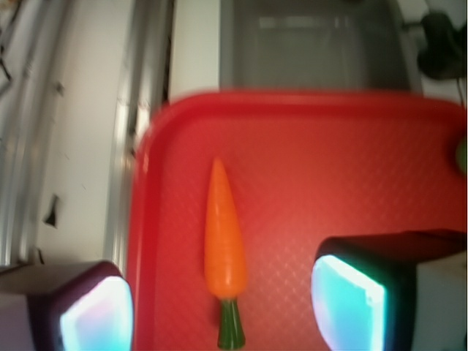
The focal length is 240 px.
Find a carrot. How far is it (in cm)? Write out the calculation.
Pixel: (224, 257)
Opposite edges: (205, 253), (243, 253)
Size in the image = 243 - 205 = 38 px
Real size ≈ 2.5 cm
Depth = focal length * real size / size in the image = 240 * 2.5 / 38 = 15.8 cm
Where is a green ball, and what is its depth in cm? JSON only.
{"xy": [461, 155], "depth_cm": 16.6}
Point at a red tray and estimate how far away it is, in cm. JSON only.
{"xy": [322, 166], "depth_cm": 18.1}
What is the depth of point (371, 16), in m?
0.20
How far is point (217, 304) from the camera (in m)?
0.17
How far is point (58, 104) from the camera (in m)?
0.20
